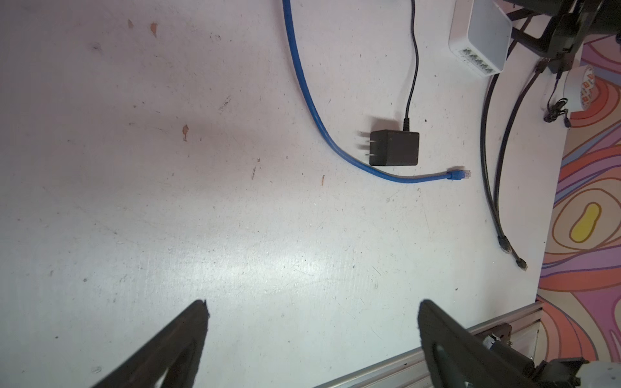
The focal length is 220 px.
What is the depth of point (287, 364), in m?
0.223
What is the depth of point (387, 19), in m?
0.233
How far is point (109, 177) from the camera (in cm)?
14.3
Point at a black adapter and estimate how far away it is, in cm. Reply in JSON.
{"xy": [393, 147], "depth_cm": 22.2}
